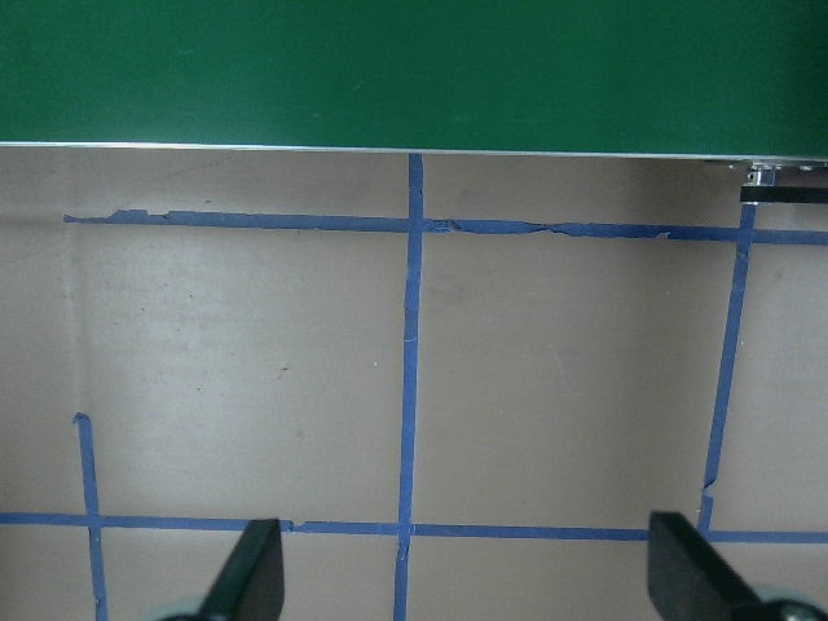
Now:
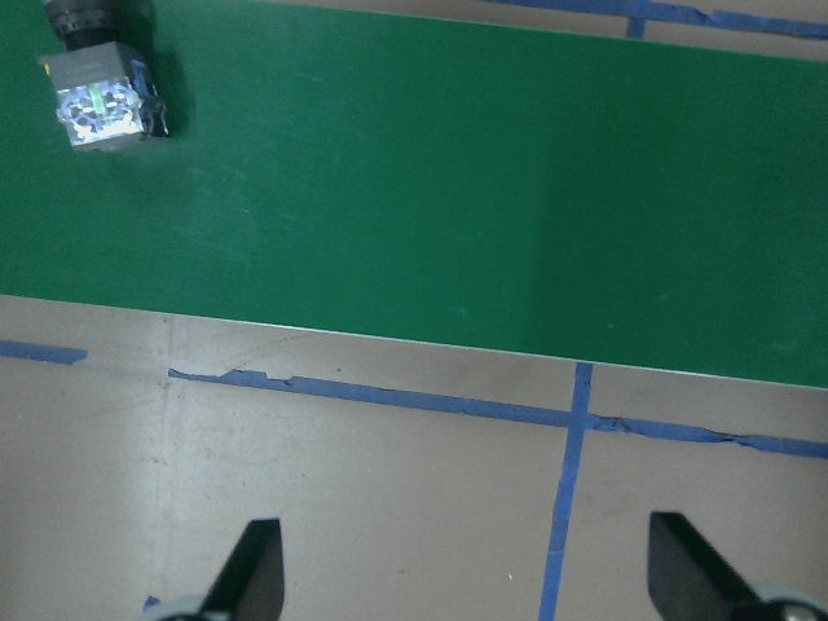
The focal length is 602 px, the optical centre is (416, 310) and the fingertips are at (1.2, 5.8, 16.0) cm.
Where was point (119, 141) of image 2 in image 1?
out of view
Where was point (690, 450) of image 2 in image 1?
[512, 241]
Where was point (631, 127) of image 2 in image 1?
out of view
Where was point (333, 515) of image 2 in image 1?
[220, 327]
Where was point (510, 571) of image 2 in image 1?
[375, 359]
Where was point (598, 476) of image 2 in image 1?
[437, 271]
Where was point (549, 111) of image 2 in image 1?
out of view
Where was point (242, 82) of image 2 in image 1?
out of view
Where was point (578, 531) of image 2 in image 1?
[427, 319]
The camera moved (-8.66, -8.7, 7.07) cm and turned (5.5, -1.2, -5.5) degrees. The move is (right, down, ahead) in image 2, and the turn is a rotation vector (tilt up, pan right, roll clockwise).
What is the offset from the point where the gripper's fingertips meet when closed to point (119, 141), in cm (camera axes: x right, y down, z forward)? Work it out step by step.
Match in image 1: out of view, so can't triangulate
Estimated depth ~ 28.1 cm
Right of the camera = (x - centre x) * depth / focal length = (119 - 416) * 28.1 / 602 = -13.9 cm
Down from the camera = (y - centre y) * depth / focal length = (141 - 310) * 28.1 / 602 = -7.9 cm
Offset = (right, down, depth) - fingertips = (-13.9, -7.9, 28.1) - (1.2, 5.8, 16.0) = (-15.1, -13.7, 12.1) cm
Between the fingers? no
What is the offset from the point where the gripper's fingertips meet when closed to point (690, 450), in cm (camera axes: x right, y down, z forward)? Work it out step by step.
Match in image 1: (512, 241)
Lens distortion: small
Without the rotation = (512, 241) rotated by (-5.5, 1.2, 5.5) degrees = (528, 309)
Parallax in x = 528 - 690 = -162 px
Pixels from centre = 528 - 416 = 112 px
Depth = (focal length * move right - pixels from centre * move ahead) / parallax = (602 * (-8.66) - 112 * 7.07) / (-162) = (-5213.32 - 791.84) / (-162) = -6005.16 / (-162) = 37.1 cm
Right of the camera = (x - centre x) * depth / focal length = (690 - 416) * 37.1 / 602 = 16.9 cm
Down from the camera = (y - centre y) * depth / focal length = (450 - 310) * 37.1 / 602 = 8.6 cm
Offset = (right, down, depth) - fingertips = (16.9, 8.6, 37.1) - (1.2, 5.8, 16.0) = (15.7, 2.8, 21.1) cm
Between the fingers? no
